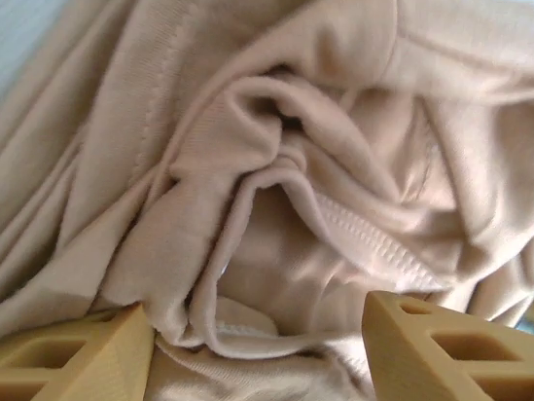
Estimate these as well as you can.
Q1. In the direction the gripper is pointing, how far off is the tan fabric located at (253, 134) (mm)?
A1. 15 mm.

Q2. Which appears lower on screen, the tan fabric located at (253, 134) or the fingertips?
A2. The fingertips.

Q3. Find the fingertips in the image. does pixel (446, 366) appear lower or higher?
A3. Lower.

